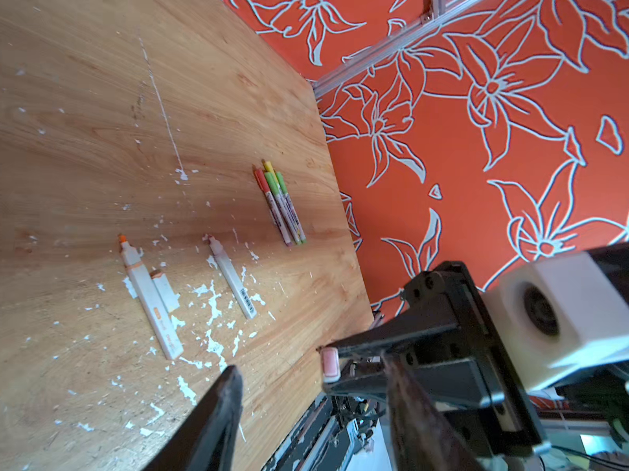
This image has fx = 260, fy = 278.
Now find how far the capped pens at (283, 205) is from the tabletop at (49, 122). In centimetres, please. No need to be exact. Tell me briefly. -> Around 32 centimetres.
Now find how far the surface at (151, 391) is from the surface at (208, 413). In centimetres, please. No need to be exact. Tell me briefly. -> Around 23 centimetres.
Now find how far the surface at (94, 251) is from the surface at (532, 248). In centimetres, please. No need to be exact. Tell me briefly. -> Around 86 centimetres.
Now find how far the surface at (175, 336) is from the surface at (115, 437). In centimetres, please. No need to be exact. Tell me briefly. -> Around 8 centimetres.
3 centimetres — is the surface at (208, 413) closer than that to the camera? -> No
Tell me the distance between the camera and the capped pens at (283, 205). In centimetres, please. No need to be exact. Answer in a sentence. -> I'd estimate 49 centimetres.
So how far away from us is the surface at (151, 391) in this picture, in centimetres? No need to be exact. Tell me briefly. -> Looks like 24 centimetres.
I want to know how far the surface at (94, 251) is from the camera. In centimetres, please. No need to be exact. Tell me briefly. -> 23 centimetres, roughly.
